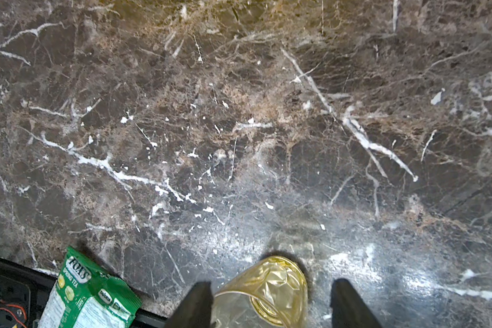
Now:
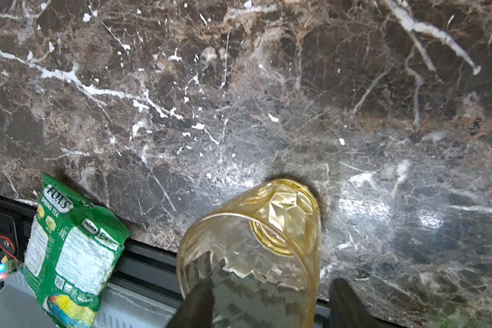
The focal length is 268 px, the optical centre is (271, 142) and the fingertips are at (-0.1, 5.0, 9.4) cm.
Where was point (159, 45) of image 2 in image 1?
[181, 145]
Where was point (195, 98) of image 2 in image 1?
[207, 187]
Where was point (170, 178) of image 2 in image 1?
[181, 252]
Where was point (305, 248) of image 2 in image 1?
[292, 318]
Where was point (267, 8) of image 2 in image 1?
[265, 124]
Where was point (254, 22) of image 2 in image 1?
[255, 134]
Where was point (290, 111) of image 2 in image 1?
[282, 201]
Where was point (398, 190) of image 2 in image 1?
[368, 268]
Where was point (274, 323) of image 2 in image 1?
out of view
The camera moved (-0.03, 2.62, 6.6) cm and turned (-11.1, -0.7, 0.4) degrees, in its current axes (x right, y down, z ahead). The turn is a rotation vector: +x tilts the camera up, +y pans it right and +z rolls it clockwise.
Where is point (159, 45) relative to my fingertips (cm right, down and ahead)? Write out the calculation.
Same point in image 1: (181, 145)
Lens distortion: small, but non-square pixels can throw off triangulation
Estimated depth ≈ 24.4 cm
Right of the camera ≈ -10.3 cm
Down from the camera ≈ -8.3 cm
Offset = (right, down, depth) − fingertips = (-10.3, -8.3, 24.4) − (-0.1, 5.0, 9.4) = (-10.2, -13.3, 15.0) cm
Would closing now pinch that exact spot? no
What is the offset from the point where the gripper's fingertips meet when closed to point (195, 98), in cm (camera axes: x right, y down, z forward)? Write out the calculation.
Same point in image 1: (207, 187)
Lens distortion: small, but non-square pixels can throw off triangulation
Estimated depth ≈ 24.1 cm
Right of the camera ≈ -6.9 cm
Down from the camera ≈ -3.7 cm
Offset = (right, down, depth) − fingertips = (-6.9, -3.7, 24.1) − (-0.1, 5.0, 9.4) = (-6.8, -8.7, 14.7) cm
Would closing now pinch that exact spot? no
